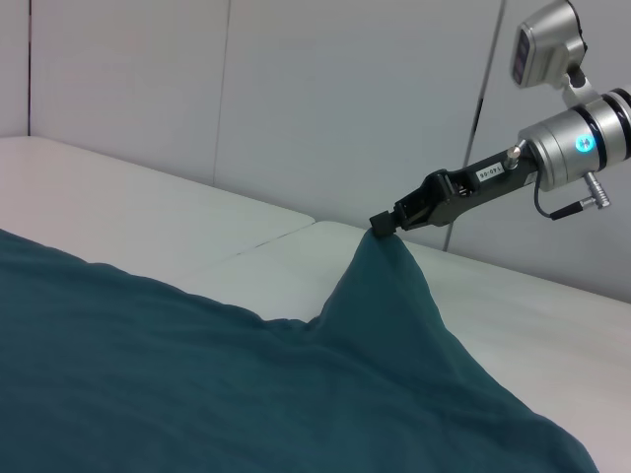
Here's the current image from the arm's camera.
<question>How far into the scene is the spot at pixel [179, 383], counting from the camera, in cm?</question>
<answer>41.5 centimeters.</answer>
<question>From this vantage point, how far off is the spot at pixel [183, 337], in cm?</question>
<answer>47.5 centimeters.</answer>
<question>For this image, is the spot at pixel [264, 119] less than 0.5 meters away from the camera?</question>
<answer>No.</answer>
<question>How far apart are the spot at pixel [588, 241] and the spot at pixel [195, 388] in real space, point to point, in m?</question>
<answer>0.554 meters.</answer>
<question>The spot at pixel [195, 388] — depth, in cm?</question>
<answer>41.1 centimeters.</answer>
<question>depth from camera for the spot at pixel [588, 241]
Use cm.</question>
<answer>75.4 centimeters.</answer>
